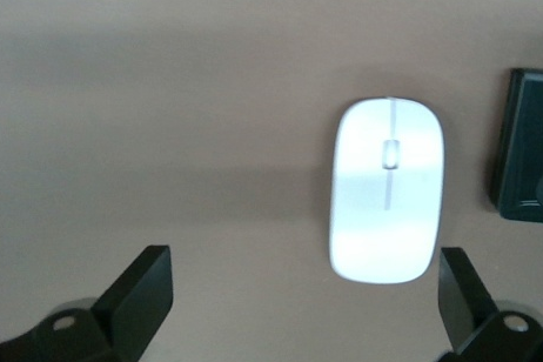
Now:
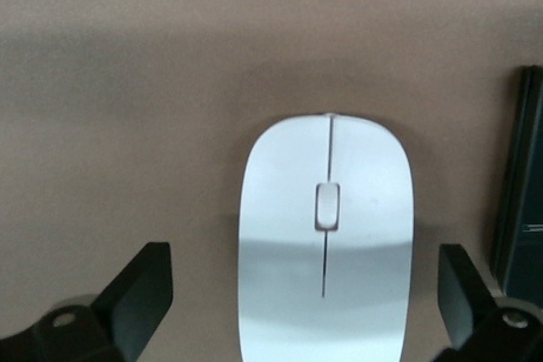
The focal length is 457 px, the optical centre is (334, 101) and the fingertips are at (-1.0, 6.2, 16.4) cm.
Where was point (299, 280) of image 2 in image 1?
[372, 199]
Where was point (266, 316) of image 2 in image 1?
[350, 223]
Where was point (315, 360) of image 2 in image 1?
[380, 250]
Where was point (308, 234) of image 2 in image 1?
[378, 171]
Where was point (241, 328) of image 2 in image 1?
[334, 231]
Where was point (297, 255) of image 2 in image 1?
[371, 184]
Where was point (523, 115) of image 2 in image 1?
[511, 99]
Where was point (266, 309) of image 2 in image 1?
[351, 219]
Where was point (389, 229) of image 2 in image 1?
[428, 169]
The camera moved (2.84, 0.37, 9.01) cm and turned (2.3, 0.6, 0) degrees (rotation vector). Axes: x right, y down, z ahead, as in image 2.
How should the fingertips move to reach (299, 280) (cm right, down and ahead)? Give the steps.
In image 1: (372, 199)
Lens distortion: small
Without the rotation = (372, 199) rotated by (-2.3, -0.6, 0) degrees = (368, 218)
Parallax in x = 368 - 299 = 69 px
Pixels from centre = 368 - 334 = 34 px
Depth = (focal length * move right - pixels from centre * move ahead) / parallax = (457 * 2.84 - 34 * 9.01) / 69 = (1297.88 - 306.34) / 69 = 991.54 / 69 = 14.4 cm
Right of the camera = (x - centre x) * depth / focal length = (299 - 334) * 14.4 / 457 = -1.1 cm
Down from the camera = (y - centre y) * depth / focal length = (280 - 101) * 14.4 / 457 = 5.6 cm
From the fingertips = (right, down, depth) - fingertips = (-1.1, 5.6, 14.4) - (-1.0, 6.2, 16.4) = (-0.1, -0.6, -2.0) cm
If I closed now, would that point be between the fingertips? yes
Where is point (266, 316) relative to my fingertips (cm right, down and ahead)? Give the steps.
In image 1: (350, 223)
Lens distortion: small
Without the rotation = (350, 223) rotated by (-2.3, -0.6, 0) degrees = (345, 243)
Parallax in x = 345 - 266 = 79 px
Pixels from centre = 345 - 334 = 11 px
Depth = (focal length * move right - pixels from centre * move ahead) / parallax = (457 * 2.84 - 11 * 9.01) / 79 = (1297.88 - 99.11) / 79 = 1198.77 / 79 = 15.2 cm
Right of the camera = (x - centre x) * depth / focal length = (266 - 334) * 15.2 / 457 = -2.3 cm
Down from the camera = (y - centre y) * depth / focal length = (316 - 101) * 15.2 / 457 = 7.2 cm
From the fingertips = (right, down, depth) - fingertips = (-2.3, 7.2, 15.2) - (-1.0, 6.2, 16.4) = (-1.3, 1.0, -1.2) cm
If I closed now, would that point be between the fingertips? yes
